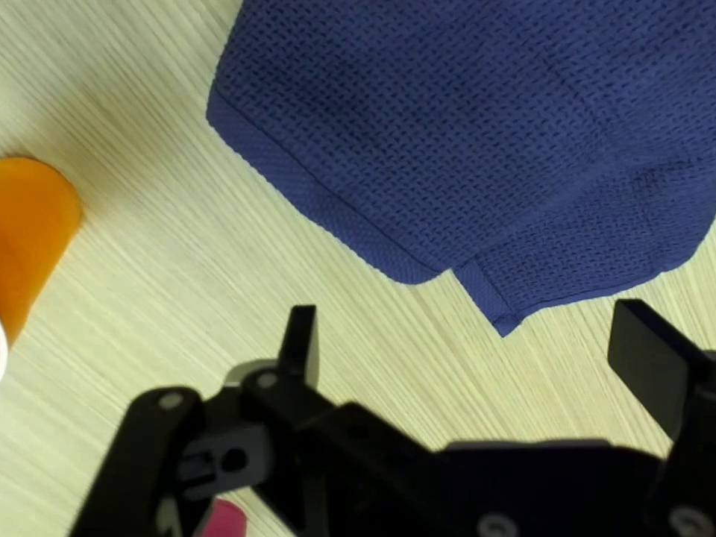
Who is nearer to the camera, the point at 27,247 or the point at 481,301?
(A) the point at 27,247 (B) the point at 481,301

(A)

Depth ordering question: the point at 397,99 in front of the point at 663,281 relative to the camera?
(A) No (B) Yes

(B)

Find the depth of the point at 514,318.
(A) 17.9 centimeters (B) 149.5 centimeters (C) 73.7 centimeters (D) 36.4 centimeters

(D)

